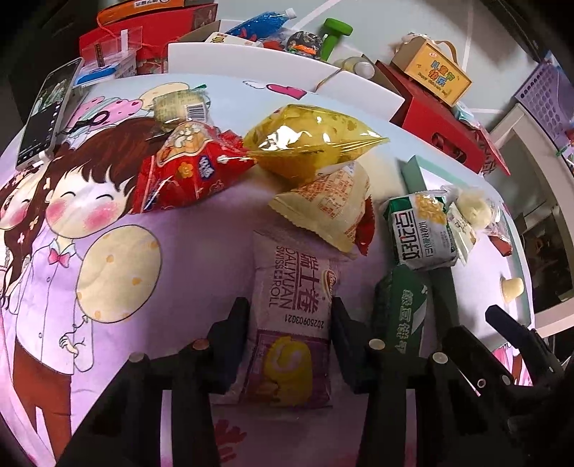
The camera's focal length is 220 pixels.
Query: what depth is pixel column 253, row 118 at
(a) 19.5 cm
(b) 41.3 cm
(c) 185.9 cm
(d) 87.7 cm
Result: a
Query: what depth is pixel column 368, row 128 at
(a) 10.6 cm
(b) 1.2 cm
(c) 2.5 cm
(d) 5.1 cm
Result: a
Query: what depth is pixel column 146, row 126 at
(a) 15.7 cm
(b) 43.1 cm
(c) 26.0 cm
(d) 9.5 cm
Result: a
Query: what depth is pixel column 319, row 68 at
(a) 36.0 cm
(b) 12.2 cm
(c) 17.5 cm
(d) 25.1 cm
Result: d
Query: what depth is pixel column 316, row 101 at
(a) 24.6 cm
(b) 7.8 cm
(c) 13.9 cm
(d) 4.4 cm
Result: a
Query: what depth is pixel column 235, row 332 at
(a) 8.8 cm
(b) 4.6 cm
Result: a
